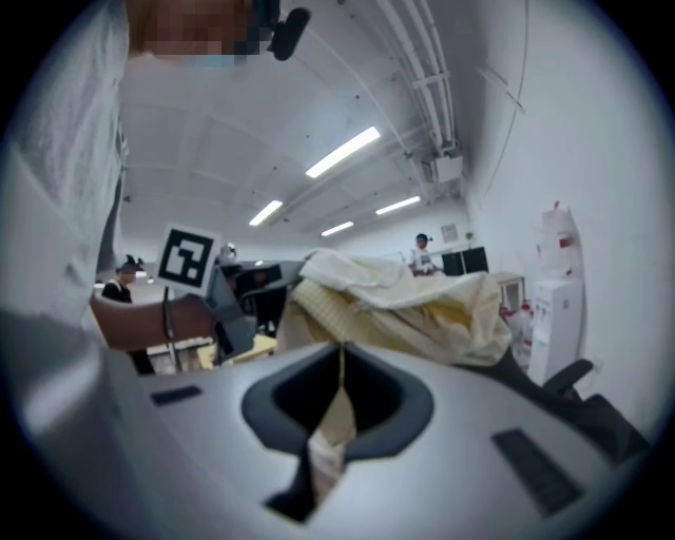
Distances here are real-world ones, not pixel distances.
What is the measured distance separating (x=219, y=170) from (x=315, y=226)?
3.929 meters

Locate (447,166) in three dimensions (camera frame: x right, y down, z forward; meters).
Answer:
(2.013, -1.873, 2.410)

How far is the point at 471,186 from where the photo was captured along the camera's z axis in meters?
2.684

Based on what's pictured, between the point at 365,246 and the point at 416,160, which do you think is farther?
the point at 365,246

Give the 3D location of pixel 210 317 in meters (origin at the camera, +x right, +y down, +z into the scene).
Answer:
(-0.143, 0.058, 0.139)

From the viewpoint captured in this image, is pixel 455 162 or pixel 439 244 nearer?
pixel 455 162

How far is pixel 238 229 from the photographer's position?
4324mm

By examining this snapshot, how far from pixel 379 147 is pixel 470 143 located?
65.12 inches

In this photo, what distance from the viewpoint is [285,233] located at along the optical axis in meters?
5.511

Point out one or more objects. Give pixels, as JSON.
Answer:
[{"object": "clothing", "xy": [406, 306]}]

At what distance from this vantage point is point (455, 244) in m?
4.357

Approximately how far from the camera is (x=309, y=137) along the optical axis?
238.5 cm

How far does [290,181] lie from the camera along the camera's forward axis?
11.598 ft

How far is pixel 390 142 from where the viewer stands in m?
2.474

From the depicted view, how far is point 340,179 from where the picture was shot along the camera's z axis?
3430 millimetres

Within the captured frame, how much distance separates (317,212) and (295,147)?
9.010ft

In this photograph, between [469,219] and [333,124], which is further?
[469,219]

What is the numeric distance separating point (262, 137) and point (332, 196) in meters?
2.521
